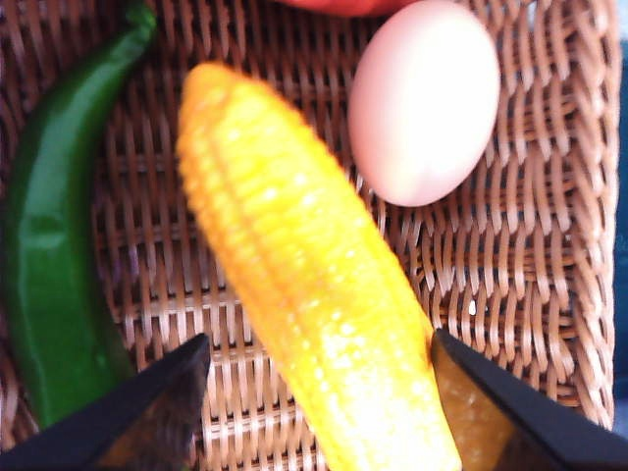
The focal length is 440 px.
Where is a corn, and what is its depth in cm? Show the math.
Pixel: (314, 295)
Edge pixels: (246, 312), (382, 239)
Size in pixels = √((382 - 246)² + (312 - 239)²) = 154 px
Actual size ≈ 4.1 cm
Depth = focal length × actual size / size in pixels = 440 × 4.1 / 154 = 11.7 cm
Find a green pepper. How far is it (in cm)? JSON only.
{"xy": [49, 255], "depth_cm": 11.2}
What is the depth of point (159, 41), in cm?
13.8
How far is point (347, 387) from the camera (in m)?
0.110
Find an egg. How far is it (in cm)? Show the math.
Pixel: (424, 103)
Edge pixels: (348, 103), (497, 103)
Size in pixels = 497 - 348 = 149 px
Actual size ≈ 4.5 cm
Depth = focal length × actual size / size in pixels = 440 × 4.5 / 149 = 13.3 cm
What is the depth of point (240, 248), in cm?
11.1
